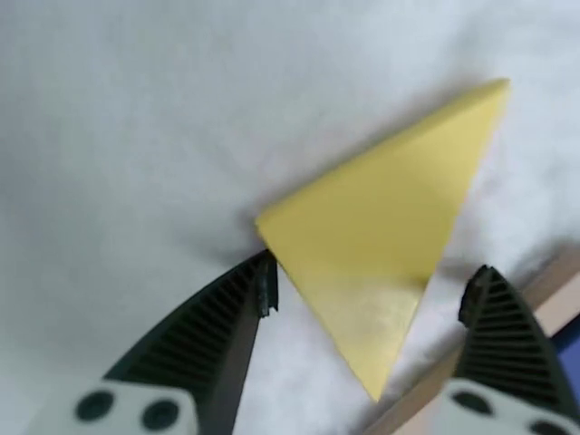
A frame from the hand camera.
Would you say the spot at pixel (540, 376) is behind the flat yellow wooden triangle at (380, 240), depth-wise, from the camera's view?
No

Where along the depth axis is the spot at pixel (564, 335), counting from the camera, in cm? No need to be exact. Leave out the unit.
12

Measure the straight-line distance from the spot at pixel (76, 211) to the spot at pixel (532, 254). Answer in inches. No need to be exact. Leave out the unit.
5

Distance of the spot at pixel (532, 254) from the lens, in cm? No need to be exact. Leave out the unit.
11

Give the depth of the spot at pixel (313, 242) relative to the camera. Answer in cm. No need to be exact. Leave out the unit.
11

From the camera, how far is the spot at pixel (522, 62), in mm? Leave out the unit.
97

